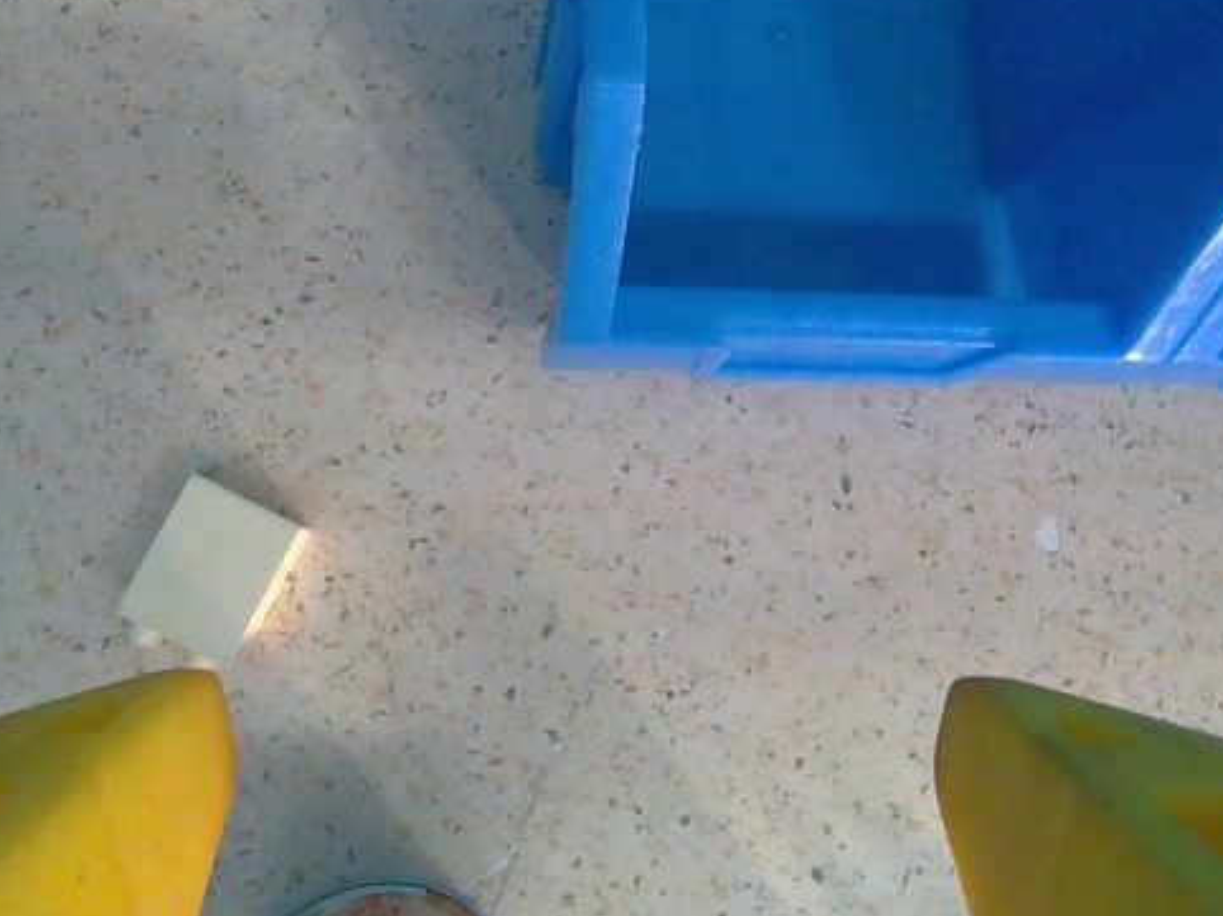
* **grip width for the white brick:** 3 centimeters
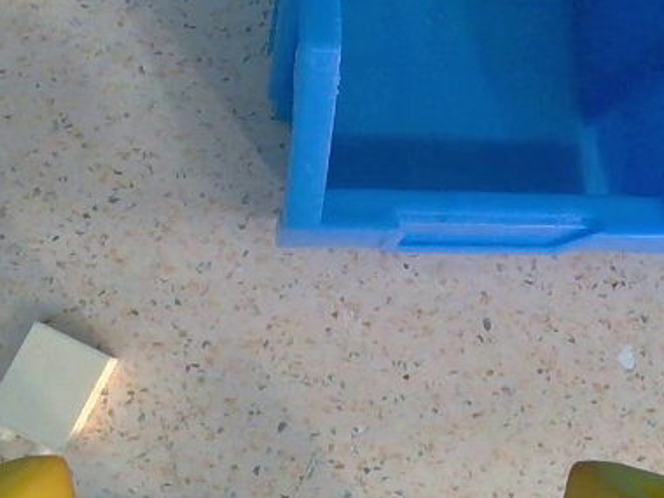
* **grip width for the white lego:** 3 centimeters
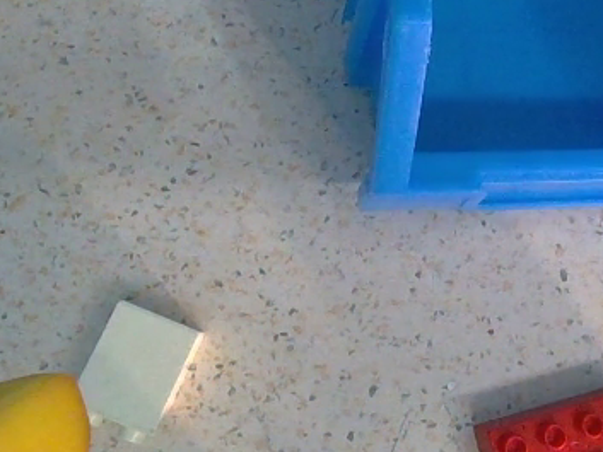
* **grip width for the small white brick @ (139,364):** 3 centimeters
